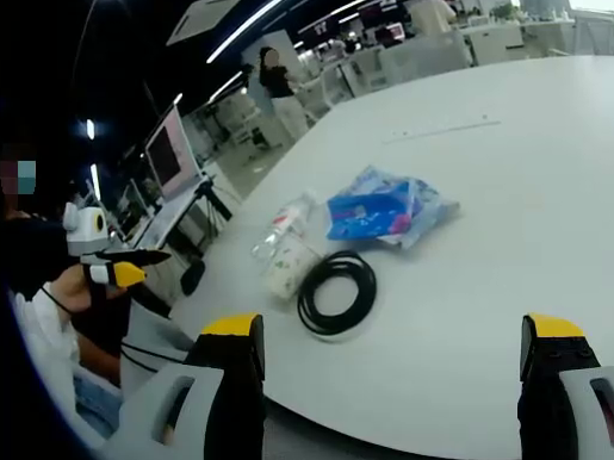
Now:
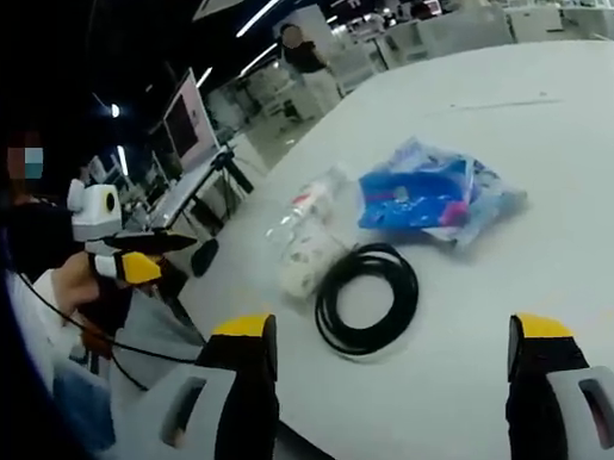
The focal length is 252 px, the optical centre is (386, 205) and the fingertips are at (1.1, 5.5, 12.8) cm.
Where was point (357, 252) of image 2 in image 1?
[327, 259]
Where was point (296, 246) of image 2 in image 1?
[279, 256]
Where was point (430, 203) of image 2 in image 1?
[383, 217]
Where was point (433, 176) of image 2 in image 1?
[385, 196]
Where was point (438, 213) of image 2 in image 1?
[388, 225]
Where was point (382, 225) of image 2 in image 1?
[346, 237]
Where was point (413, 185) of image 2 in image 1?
[369, 204]
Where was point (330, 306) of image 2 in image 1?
[309, 301]
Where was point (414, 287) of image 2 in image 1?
[372, 282]
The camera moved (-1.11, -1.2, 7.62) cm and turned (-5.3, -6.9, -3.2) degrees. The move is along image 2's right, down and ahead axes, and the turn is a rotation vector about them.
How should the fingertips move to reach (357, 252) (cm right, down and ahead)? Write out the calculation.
Same point in image 1: (327, 259)
Lens distortion: too large to triangulate
Depth by eye ~ 27.0 cm
Right of the camera = (x - centre x) * depth / focal length = (357 - 386) * 27.0 / 252 = -3.1 cm
Down from the camera = (y - centre y) * depth / focal length = (252 - 205) * 27.0 / 252 = 5.0 cm
Offset = (right, down, depth) - fingertips = (-3.1, 5.0, 27.0) - (1.1, 5.5, 12.8) = (-4.2, -0.5, 14.2) cm
Between the fingers? no
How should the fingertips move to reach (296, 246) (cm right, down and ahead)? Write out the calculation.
Same point in image 1: (279, 256)
Lens distortion: too large to triangulate
Depth by eye ~ 25.8 cm
Right of the camera ~ -9.8 cm
Down from the camera ~ 4.5 cm
Offset = (right, down, depth) - fingertips = (-9.8, 4.5, 25.8) - (1.1, 5.5, 12.8) = (-10.9, -1.0, 13.0) cm
Between the fingers? no
